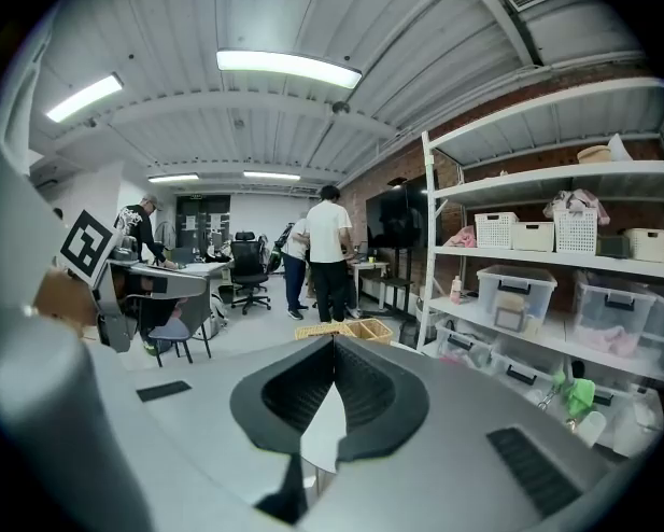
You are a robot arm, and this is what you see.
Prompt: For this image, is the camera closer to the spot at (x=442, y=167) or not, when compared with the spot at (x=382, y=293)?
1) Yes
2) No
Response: 1)

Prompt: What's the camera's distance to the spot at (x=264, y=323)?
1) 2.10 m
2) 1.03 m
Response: 1)

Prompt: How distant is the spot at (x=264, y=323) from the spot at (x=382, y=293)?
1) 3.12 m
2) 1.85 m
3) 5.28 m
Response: 2)

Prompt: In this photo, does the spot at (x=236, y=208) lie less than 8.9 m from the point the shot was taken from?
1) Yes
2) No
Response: 1)

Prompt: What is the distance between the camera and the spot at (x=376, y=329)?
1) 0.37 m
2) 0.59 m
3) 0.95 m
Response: 2)

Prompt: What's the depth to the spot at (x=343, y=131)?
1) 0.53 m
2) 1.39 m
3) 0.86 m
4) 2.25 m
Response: 4)

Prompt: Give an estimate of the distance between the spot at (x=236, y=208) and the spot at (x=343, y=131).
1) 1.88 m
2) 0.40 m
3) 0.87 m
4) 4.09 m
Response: 4)

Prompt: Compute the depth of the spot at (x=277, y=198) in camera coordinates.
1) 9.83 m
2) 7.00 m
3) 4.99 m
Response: 3)

